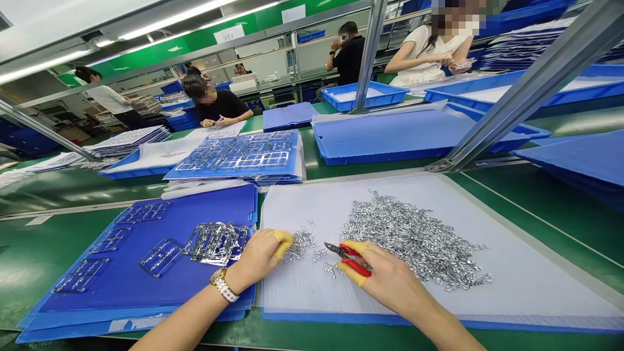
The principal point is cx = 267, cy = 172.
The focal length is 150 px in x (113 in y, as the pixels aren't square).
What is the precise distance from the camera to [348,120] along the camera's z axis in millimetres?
692

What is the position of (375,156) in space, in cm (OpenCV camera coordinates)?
(35.4, -7.1, 49.9)

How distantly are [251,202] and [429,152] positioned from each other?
591 millimetres

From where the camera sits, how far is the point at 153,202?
1.859 ft

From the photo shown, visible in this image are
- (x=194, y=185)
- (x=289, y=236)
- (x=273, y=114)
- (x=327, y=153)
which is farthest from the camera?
(x=273, y=114)

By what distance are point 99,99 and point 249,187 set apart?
2972 millimetres

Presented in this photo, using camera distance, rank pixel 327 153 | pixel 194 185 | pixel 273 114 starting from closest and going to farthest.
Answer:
pixel 327 153
pixel 194 185
pixel 273 114

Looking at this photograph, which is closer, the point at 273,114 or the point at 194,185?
the point at 194,185

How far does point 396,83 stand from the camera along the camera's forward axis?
117.9 centimetres

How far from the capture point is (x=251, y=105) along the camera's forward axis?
3.559 meters

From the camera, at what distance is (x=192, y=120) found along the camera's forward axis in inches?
100.70

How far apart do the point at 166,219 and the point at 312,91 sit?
131.88 inches

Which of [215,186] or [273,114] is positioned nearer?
[215,186]

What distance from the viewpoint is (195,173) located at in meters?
0.565

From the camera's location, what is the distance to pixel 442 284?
256 mm

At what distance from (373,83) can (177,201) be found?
154.6 centimetres

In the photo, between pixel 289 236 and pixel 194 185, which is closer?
pixel 289 236

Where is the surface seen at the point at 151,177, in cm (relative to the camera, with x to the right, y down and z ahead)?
(-88.0, 4.6, 113.8)

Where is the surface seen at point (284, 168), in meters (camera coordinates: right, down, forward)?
(0.051, -0.020, 0.472)

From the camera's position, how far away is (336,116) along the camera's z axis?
29.41 inches

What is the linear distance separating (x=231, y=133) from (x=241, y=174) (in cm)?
68.8

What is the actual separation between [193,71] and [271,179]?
3.998 feet

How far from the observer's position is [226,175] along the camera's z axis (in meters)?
0.522
